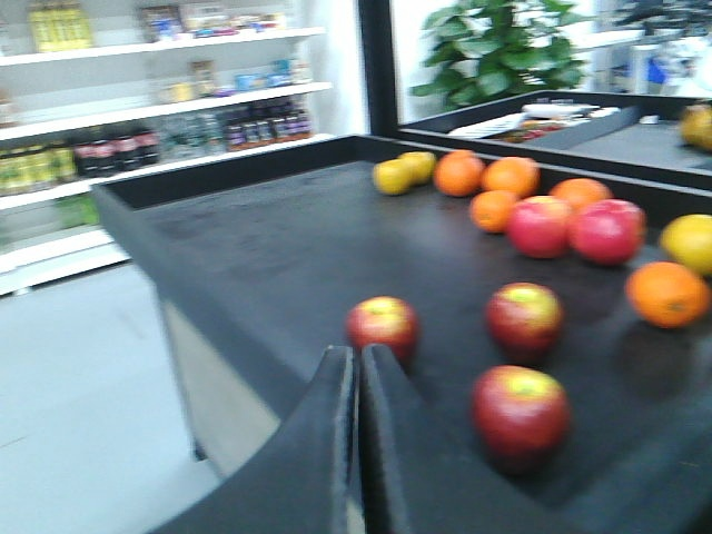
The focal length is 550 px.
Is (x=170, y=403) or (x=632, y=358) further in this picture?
(x=170, y=403)

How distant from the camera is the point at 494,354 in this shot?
0.62 metres

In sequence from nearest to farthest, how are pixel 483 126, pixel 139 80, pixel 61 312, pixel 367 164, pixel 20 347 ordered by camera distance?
pixel 367 164, pixel 483 126, pixel 20 347, pixel 61 312, pixel 139 80

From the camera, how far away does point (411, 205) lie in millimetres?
1154

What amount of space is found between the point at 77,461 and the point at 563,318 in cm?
139.4

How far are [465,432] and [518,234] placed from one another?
40.1cm

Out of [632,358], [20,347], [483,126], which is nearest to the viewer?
[632,358]

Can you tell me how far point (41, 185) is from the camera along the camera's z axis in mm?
2668

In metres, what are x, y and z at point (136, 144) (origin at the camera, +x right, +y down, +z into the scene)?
(-1.123, -0.559, 2.883)

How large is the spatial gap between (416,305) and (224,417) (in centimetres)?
55.1

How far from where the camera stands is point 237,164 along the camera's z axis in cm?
136.7

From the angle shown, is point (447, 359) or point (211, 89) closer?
point (447, 359)

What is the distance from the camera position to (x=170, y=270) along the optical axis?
31.07 inches

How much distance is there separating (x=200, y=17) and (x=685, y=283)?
2973mm

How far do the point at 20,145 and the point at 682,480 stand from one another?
3.04 m

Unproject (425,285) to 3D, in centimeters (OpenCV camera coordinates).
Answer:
(10.5, 4.9, 79.4)

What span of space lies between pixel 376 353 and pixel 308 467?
4.1 cm

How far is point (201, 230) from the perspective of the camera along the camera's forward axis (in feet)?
3.60

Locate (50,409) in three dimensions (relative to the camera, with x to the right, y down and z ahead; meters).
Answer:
(-0.941, 0.496, 1.739)

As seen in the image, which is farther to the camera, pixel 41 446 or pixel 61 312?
pixel 61 312

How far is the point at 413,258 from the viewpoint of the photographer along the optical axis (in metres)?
0.89

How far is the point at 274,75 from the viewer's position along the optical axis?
10.870 feet

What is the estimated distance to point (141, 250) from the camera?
0.92m
